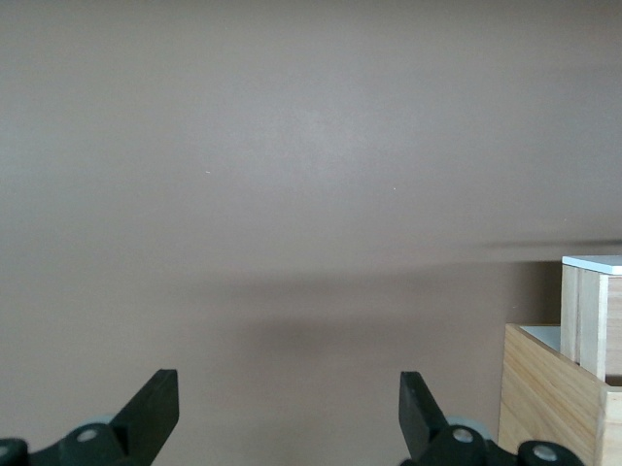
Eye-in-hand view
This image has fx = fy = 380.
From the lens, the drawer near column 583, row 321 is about 42 cm away.
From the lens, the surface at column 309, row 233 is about 56 cm away.
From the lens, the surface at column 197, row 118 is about 54 cm away.
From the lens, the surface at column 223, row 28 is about 52 cm away.
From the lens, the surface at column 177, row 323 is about 58 cm away.
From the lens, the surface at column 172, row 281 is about 57 cm away.
